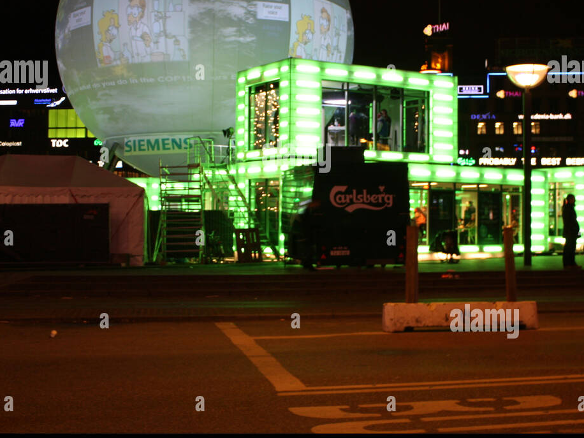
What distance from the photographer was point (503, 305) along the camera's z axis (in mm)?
11793

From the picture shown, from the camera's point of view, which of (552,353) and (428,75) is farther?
(428,75)

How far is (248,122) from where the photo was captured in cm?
2956

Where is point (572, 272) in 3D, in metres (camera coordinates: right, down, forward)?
(6.51, 1.24, 19.22)

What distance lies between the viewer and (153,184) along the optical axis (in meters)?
38.4

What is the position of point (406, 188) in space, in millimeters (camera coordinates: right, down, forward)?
(2976, -797, 21454)

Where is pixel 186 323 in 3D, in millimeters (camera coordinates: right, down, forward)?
(-1661, 1644, 13094)

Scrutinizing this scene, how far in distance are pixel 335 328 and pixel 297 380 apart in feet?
14.3

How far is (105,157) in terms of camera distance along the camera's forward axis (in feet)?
123

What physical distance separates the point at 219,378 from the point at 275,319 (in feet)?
17.9

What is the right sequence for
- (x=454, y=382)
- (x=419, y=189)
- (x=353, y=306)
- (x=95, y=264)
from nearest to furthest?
1. (x=454, y=382)
2. (x=353, y=306)
3. (x=95, y=264)
4. (x=419, y=189)

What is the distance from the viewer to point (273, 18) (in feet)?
107

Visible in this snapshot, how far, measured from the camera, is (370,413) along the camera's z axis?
6.50 meters

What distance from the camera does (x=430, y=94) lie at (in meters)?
30.1

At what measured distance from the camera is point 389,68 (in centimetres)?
2929

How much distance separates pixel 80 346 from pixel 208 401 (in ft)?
13.1

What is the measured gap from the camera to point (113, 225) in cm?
2396

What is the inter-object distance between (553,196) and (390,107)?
27.2ft

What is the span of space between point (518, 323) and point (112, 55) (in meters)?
25.3

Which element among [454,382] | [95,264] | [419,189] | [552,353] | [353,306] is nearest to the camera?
[454,382]

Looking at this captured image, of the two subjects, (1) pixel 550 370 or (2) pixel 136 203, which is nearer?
(1) pixel 550 370

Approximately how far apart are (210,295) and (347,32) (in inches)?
856
